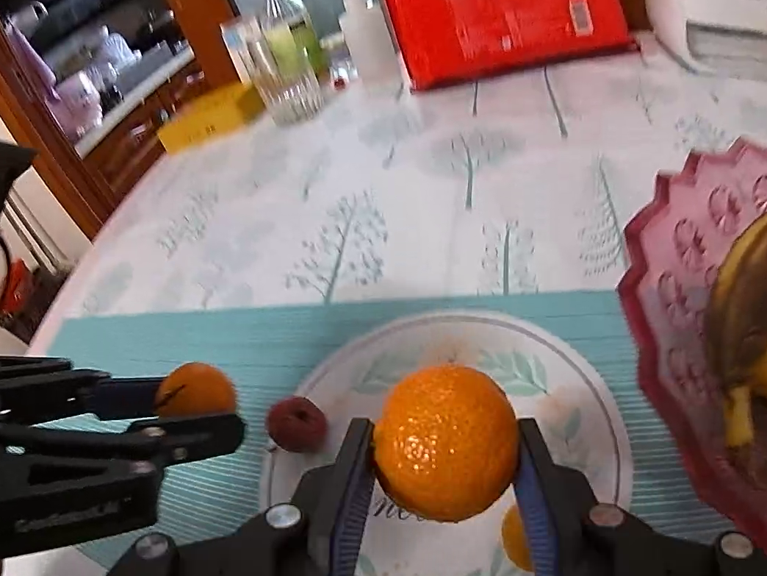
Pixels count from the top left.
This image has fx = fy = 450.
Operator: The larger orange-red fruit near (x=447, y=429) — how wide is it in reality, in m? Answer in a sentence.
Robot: I'd put it at 0.035 metres.
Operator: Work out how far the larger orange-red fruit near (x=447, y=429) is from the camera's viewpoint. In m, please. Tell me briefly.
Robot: 0.100 metres from the camera.
